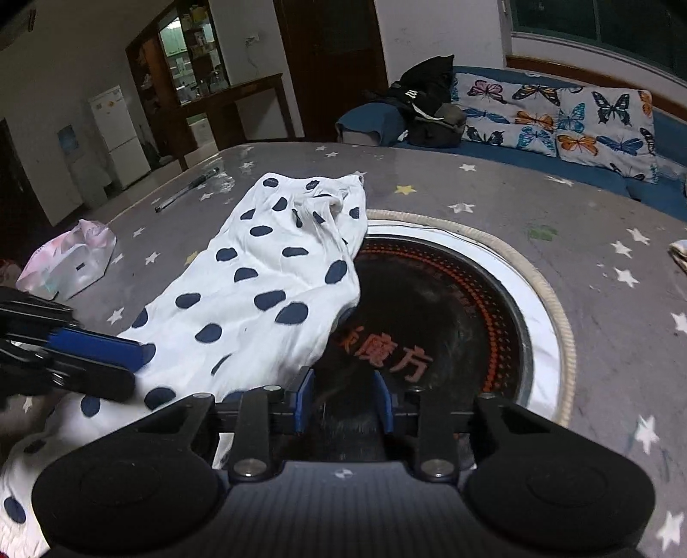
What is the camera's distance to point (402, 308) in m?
0.231

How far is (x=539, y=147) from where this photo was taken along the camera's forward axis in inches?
45.08

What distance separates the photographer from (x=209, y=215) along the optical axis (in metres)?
0.407

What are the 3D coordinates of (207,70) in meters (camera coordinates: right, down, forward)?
(-1.460, -2.427, 2.547)

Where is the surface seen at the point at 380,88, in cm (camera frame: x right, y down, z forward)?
(25.0, -141.7, 182.5)

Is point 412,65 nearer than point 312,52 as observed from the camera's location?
Yes

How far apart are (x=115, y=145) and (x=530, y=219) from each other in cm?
462.5

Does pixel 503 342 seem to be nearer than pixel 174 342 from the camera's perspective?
Yes

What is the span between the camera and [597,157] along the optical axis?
40.12 inches

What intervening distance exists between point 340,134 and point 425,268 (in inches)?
49.81

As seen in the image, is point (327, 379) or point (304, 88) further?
point (304, 88)

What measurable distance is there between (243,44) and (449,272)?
299.5cm

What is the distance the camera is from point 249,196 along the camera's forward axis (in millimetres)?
352

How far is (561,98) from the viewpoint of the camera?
1049 mm

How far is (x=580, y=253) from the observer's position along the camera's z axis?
9.16 inches

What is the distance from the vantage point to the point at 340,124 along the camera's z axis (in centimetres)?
126.3

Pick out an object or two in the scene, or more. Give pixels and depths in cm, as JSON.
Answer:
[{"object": "burner", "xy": [451, 309], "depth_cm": 22.2}, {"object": "cloth", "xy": [266, 292], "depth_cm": 24.2}]

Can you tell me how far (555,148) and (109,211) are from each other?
4.203m
